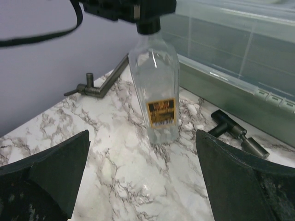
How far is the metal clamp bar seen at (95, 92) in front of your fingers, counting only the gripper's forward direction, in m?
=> Approx. 0.281 m.
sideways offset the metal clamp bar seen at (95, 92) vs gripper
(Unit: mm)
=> 141 mm left.
